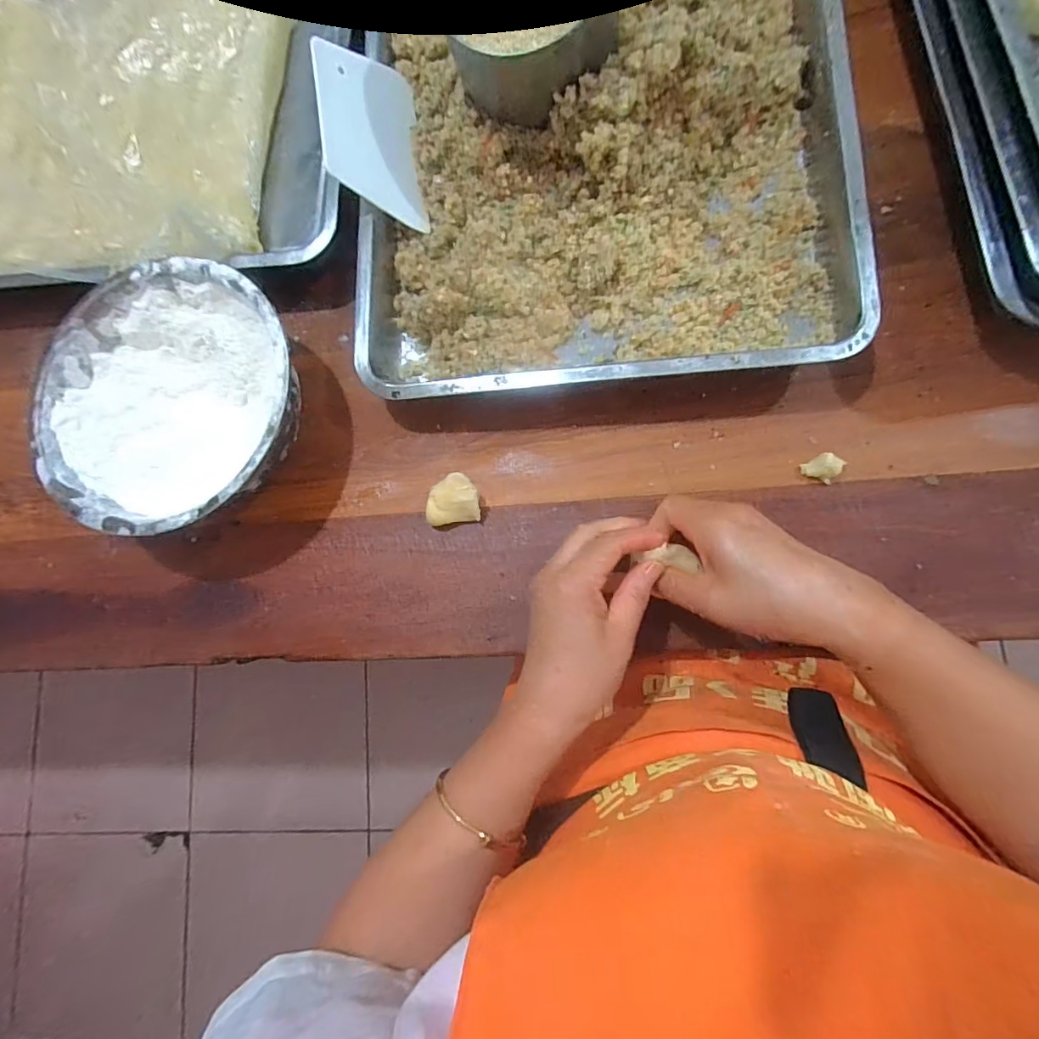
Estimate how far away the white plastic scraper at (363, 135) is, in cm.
43.3
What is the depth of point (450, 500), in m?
0.409
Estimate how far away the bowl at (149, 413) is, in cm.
42.8
